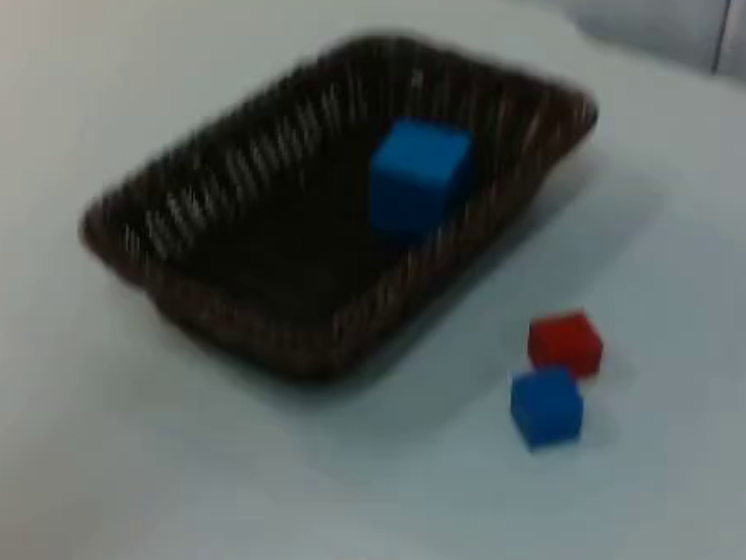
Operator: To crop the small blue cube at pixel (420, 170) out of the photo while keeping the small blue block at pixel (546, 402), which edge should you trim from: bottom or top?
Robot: top
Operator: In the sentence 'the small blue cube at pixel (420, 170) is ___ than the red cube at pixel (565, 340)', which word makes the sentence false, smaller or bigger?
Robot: smaller
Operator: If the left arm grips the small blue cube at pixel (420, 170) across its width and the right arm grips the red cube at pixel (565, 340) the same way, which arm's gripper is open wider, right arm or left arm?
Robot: left arm
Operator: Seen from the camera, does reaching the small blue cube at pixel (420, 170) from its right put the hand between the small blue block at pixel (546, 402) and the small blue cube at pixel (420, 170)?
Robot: yes
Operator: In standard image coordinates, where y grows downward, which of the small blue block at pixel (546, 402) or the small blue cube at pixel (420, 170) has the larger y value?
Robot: the small blue block
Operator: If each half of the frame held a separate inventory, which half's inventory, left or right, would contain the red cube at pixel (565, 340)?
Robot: right
